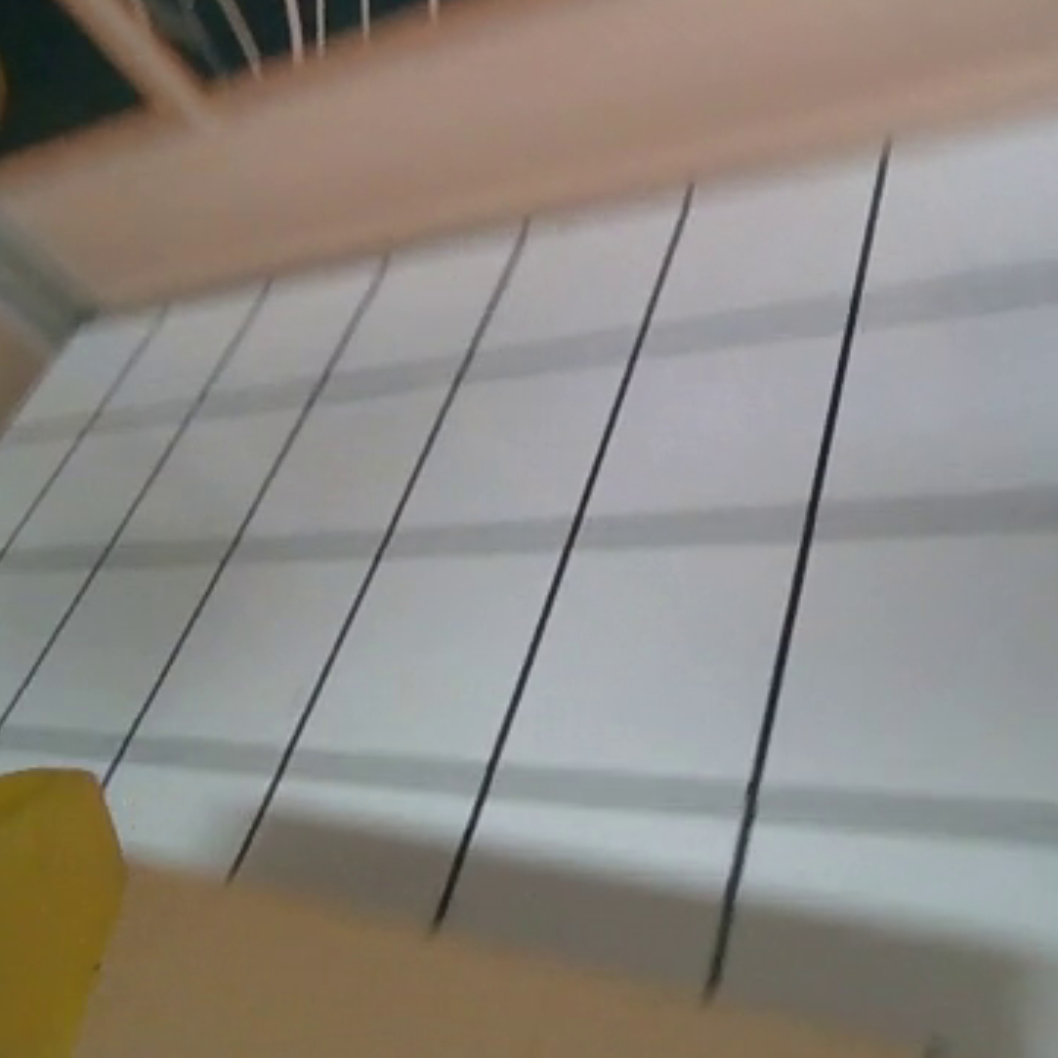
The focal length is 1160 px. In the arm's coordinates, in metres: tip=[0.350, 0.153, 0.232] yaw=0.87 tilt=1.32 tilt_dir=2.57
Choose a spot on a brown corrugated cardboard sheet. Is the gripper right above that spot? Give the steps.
Brown corrugated cardboard sheet: pixel (244, 986)
Spot straight below the gripper: below the image
Offset right in the image ~ -0.210 m
Offset up in the image ~ 0.075 m
Image right, in the arm's axes = (cos(yaw), sin(yaw)) = (cos(0.87), sin(0.87)) = (0.645, 0.764)
Image up, in the arm's axes = (-sin(yaw), cos(yaw)) = (-0.764, 0.645)
Move = offset right * image right + offset up * image up = -0.210 * (0.645, 0.764) + 0.075 * (-0.764, 0.645) = (-0.193, -0.112) m
Target = tip + move = (0.350, 0.153) + (-0.193, -0.112) = (0.157, 0.041) m
Length of the move = sqrt((-0.193)**2 + (-0.112)**2) = 0.223 m
Lined up (within 0.02 m)? 0.223 >= 0.02, so no
